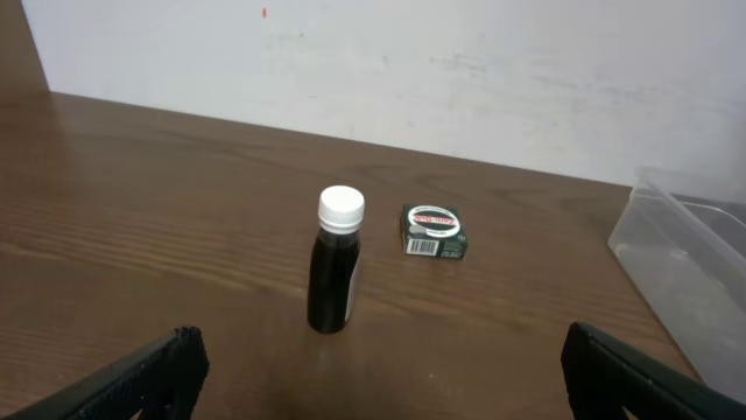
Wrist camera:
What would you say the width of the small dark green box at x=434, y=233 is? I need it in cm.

Measured across, the small dark green box at x=434, y=233 comes to 6.6 cm.

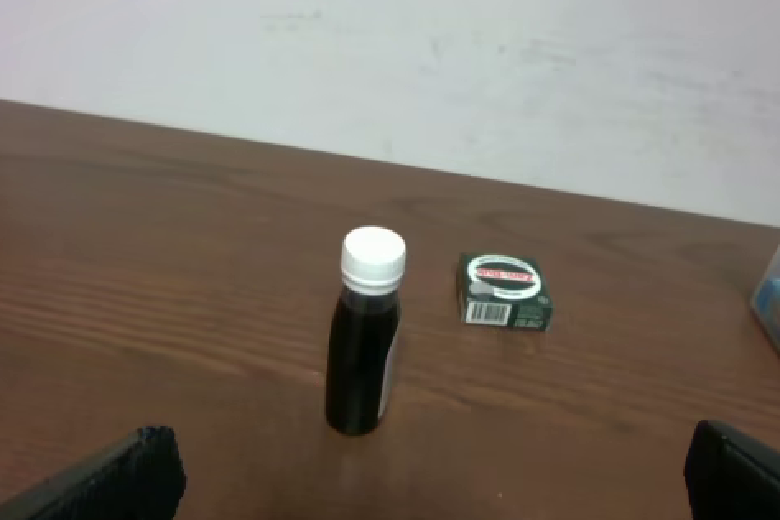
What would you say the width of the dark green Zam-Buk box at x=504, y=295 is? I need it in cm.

Measured across, the dark green Zam-Buk box at x=504, y=295 comes to 6.6 cm.

